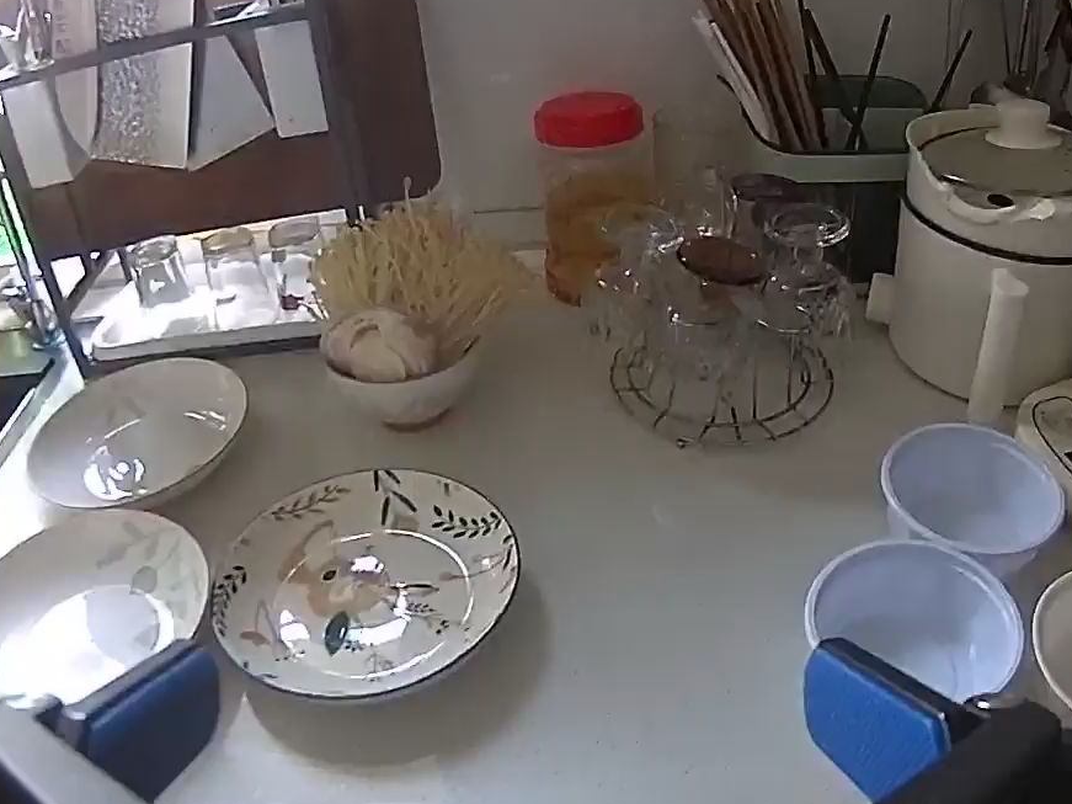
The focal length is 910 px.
Of the two sideways gaps around the large white bowl @ (99, 592), is the gap to the left border the smaller one? Return JSON.

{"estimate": "yes"}

Suppose a fan blew on the leaf-patterned plate @ (358, 587) from the side that faces the centre of the picture. Which way would it get pushed, left or right? Return JSON.

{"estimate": "left"}

